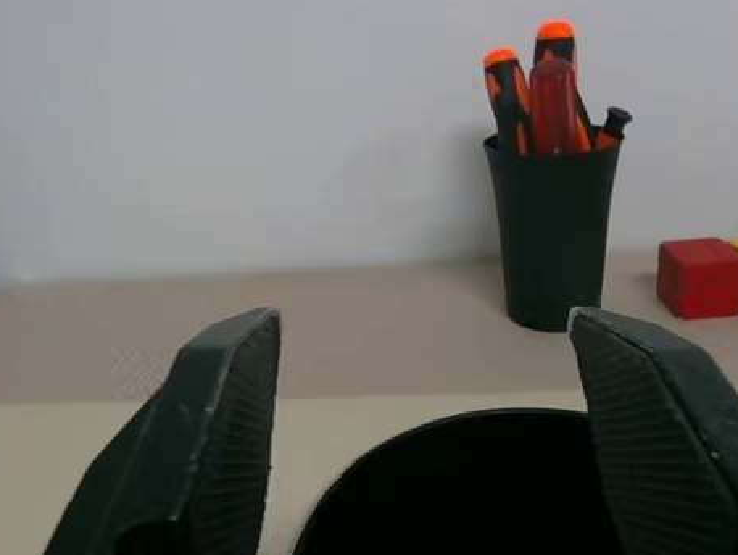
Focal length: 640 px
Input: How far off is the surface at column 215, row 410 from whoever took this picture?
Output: 69 mm
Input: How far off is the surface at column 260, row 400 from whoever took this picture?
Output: 90 mm
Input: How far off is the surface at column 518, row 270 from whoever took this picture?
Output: 419 mm
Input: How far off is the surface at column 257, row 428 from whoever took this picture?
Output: 85 mm
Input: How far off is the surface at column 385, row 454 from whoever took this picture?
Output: 137 mm
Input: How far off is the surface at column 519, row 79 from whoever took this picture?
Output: 416 mm
